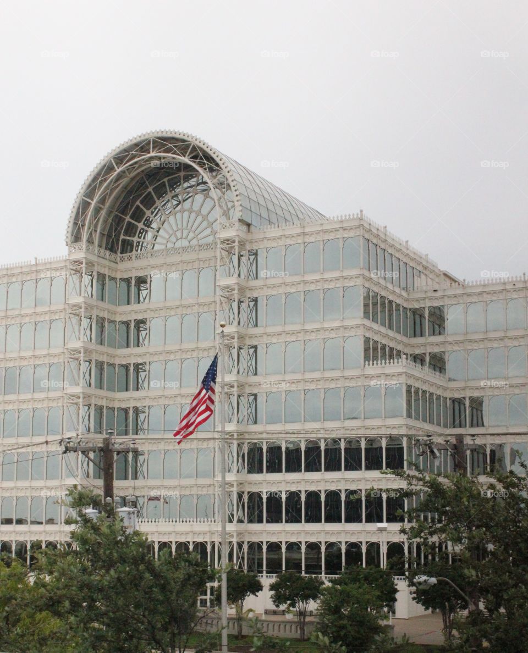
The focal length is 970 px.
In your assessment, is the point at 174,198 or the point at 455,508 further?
the point at 174,198

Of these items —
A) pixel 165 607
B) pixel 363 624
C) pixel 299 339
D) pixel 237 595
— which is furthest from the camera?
pixel 299 339

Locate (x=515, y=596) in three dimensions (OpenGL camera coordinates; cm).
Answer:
(538, -577, -2075)

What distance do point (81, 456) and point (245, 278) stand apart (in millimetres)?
17243

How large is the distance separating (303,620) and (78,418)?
24159mm

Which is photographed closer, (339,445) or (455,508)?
(455,508)

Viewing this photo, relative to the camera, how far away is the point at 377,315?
216 ft

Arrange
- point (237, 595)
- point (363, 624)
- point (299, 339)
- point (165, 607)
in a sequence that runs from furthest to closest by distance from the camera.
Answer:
point (299, 339) → point (237, 595) → point (363, 624) → point (165, 607)

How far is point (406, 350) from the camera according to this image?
69.6 metres

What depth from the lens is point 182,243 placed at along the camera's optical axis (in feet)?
238

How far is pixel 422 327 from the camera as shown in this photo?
70812mm

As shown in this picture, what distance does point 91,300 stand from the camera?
70.6 meters

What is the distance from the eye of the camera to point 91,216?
72.6 meters

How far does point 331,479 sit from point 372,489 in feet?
18.5

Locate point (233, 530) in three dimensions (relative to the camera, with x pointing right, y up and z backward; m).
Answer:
(-1.98, -13.20, -62.91)

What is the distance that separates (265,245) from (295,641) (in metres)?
27.3

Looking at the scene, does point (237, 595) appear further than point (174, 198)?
No

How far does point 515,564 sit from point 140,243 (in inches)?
2228

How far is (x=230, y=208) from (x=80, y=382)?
1649 centimetres

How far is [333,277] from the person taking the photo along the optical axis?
64688mm

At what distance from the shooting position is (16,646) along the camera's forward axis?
24.7 metres

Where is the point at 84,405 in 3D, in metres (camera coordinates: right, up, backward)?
(-12.79, -5.62, -69.19)

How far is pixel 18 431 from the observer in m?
74.0
